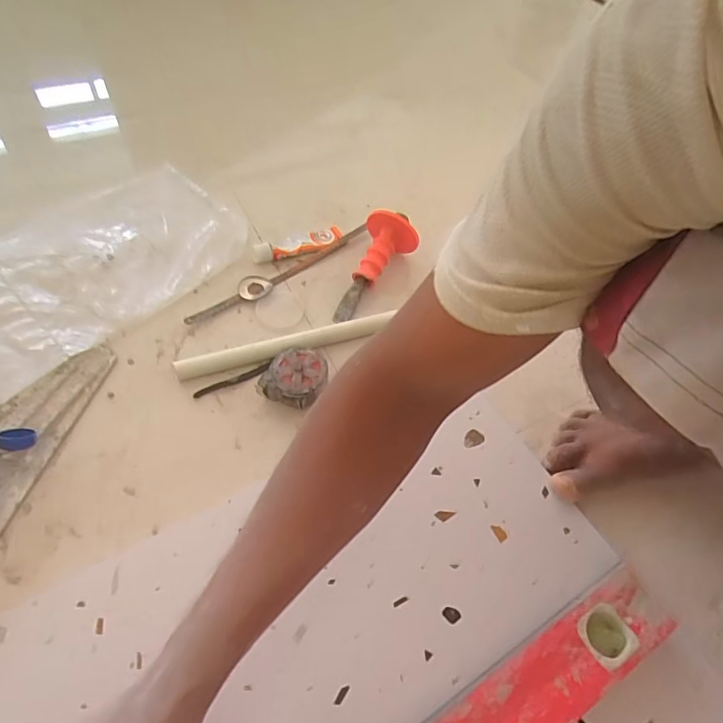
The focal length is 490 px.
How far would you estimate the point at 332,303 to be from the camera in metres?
0.652

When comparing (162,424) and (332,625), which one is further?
(162,424)

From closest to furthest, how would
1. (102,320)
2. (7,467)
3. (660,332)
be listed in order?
(660,332)
(7,467)
(102,320)

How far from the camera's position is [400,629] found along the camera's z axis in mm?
422

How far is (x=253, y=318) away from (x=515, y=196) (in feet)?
1.443

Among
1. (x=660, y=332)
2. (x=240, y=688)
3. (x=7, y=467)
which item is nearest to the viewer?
(x=660, y=332)

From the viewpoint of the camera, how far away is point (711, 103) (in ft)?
0.493

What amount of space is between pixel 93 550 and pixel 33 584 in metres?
0.051

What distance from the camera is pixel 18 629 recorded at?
15.61 inches

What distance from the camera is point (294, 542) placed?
12.16 inches

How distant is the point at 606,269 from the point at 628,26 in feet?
0.288

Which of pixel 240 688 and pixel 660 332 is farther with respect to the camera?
pixel 240 688

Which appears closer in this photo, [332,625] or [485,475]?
[332,625]

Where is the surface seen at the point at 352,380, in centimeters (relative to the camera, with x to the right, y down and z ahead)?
(-0.6, 1.2, 30.5)

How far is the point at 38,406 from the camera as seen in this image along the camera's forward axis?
511 millimetres

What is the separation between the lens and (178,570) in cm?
43.4

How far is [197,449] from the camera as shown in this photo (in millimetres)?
514

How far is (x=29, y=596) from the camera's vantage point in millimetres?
413

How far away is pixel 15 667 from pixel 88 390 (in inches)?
10.12

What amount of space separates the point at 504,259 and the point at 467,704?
342 millimetres

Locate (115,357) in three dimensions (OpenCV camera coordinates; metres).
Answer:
(-0.282, -0.004, 0.557)

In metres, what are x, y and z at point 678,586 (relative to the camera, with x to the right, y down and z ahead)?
(0.306, 0.216, 0.470)

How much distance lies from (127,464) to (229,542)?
0.445 feet
